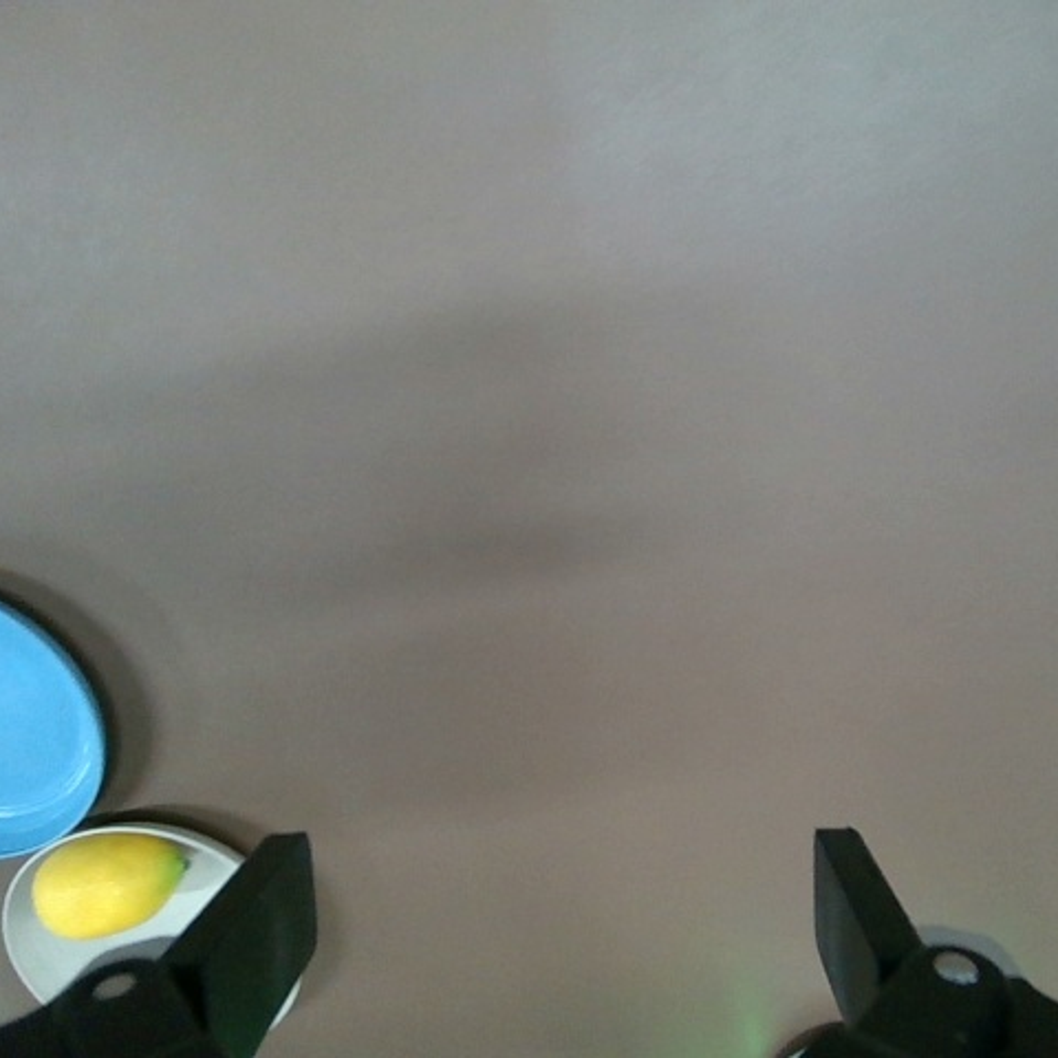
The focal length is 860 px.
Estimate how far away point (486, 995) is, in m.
0.609
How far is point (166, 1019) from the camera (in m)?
0.096
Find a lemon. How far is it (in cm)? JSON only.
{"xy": [100, 882], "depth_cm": 51.9}
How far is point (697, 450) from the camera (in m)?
0.468
